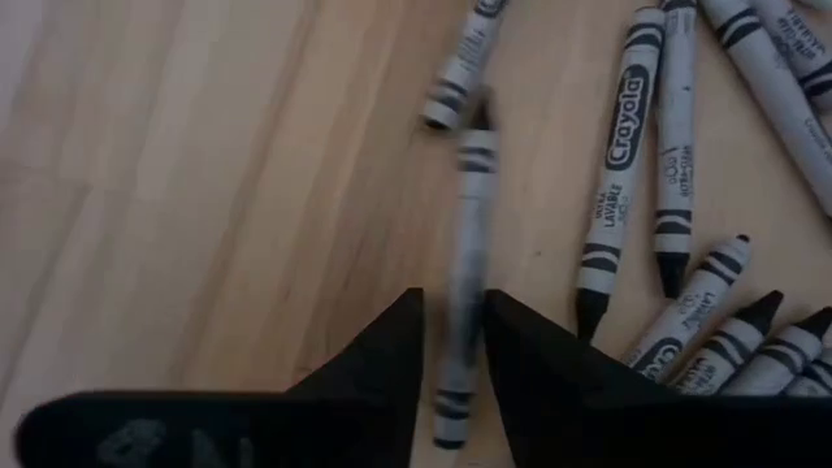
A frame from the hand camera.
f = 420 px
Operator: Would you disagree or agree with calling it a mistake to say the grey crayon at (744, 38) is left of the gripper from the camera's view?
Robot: agree
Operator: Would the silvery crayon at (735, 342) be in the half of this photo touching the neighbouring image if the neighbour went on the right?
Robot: yes
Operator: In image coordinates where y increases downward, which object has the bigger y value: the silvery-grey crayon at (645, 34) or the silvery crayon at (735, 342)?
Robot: the silvery crayon
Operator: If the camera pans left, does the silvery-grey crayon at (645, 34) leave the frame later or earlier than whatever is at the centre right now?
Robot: earlier
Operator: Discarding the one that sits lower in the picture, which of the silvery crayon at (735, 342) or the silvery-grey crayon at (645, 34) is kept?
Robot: the silvery-grey crayon
